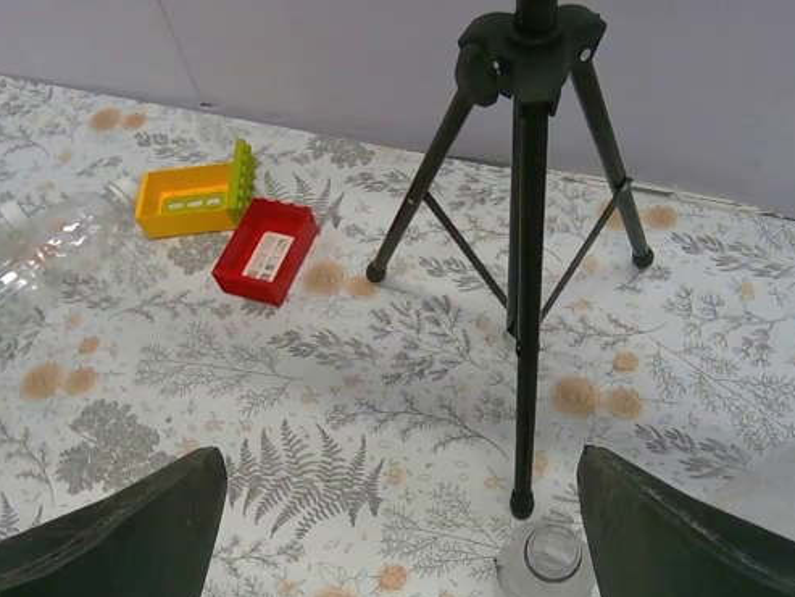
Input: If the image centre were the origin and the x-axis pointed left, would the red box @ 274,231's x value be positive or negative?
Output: positive
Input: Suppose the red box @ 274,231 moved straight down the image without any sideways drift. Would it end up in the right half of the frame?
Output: no
